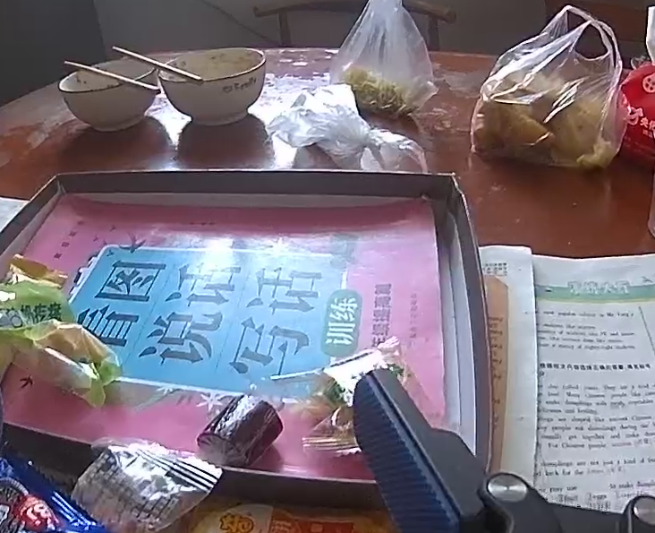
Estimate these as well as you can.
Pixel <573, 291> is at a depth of 33 cm.
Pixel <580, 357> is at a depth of 29 cm.
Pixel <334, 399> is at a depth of 22 cm.
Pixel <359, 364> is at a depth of 24 cm.
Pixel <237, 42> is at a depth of 135 cm.
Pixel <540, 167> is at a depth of 46 cm.
